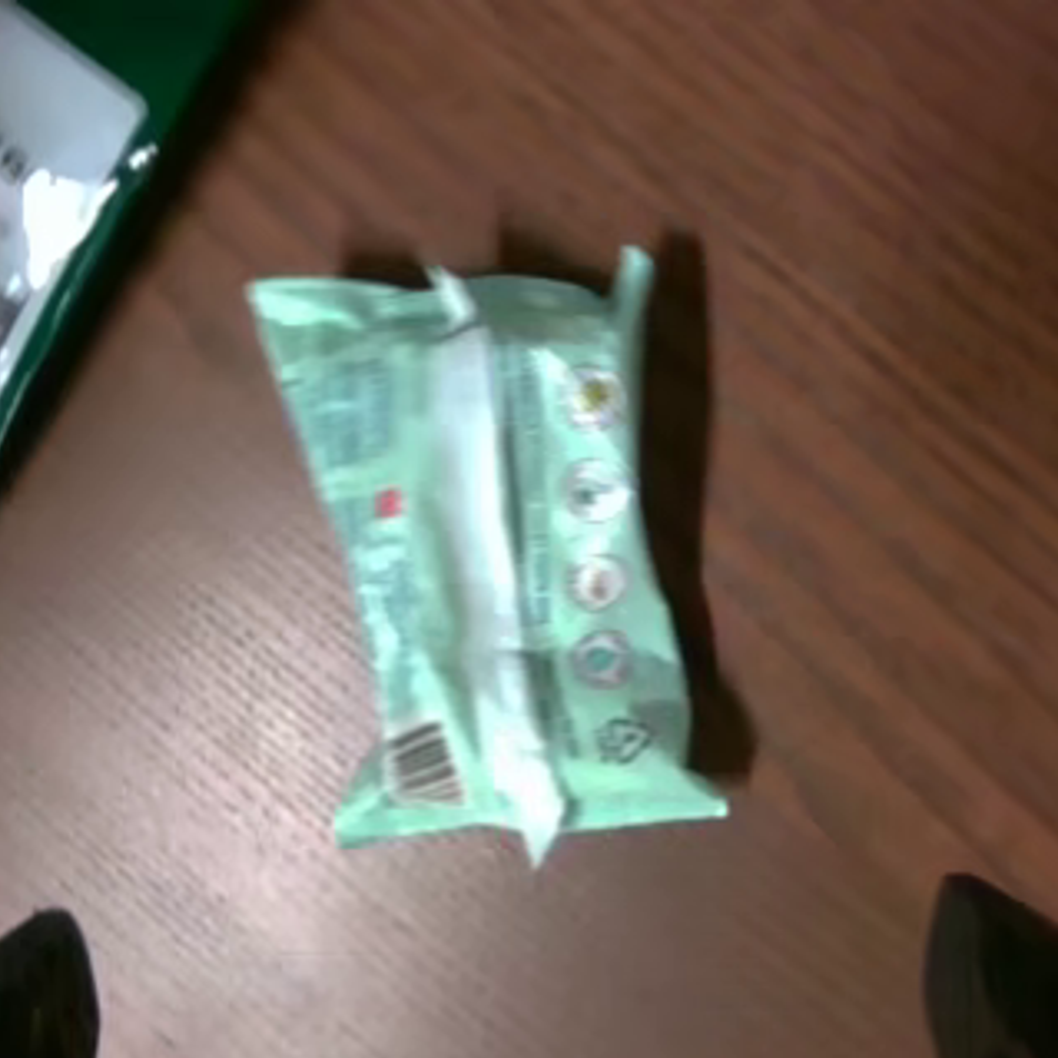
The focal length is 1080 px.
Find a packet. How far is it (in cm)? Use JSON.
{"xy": [462, 386], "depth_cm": 20.6}
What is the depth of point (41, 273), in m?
0.231
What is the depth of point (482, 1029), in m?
0.268
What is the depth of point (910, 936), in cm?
24.0
